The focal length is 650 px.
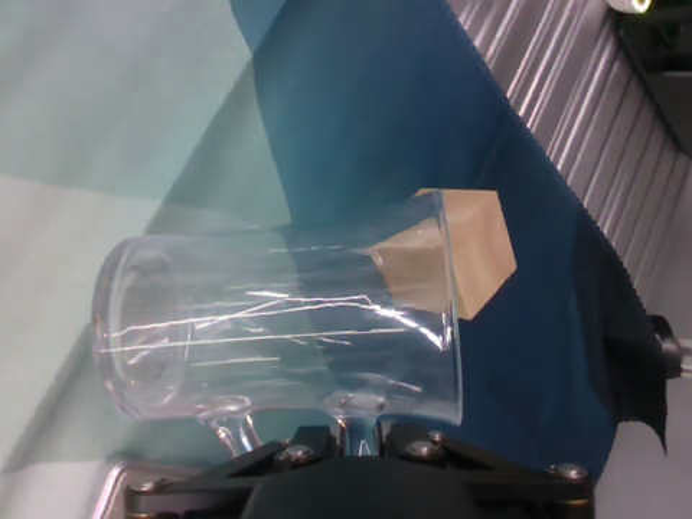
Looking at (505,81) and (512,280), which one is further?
(512,280)

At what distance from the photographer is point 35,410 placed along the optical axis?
0.933ft

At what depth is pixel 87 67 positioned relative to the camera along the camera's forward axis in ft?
0.933

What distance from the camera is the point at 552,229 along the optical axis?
22.44 inches

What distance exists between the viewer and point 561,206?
0.575m

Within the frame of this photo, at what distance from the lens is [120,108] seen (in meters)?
0.296

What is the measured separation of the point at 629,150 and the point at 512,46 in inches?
9.45

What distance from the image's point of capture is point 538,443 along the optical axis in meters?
0.593

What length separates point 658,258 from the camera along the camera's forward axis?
760 millimetres

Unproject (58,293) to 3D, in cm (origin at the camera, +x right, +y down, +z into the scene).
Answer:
(-12.3, 1.4, 28.6)

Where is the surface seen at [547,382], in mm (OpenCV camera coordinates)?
(184, 113, 591)

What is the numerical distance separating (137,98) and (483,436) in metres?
0.376

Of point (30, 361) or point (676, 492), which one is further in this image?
point (676, 492)

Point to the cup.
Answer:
[281, 325]

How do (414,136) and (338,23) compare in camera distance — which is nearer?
(338,23)

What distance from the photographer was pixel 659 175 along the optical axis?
0.731 metres

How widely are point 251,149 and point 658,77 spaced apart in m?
0.523

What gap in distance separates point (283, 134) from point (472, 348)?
0.784ft
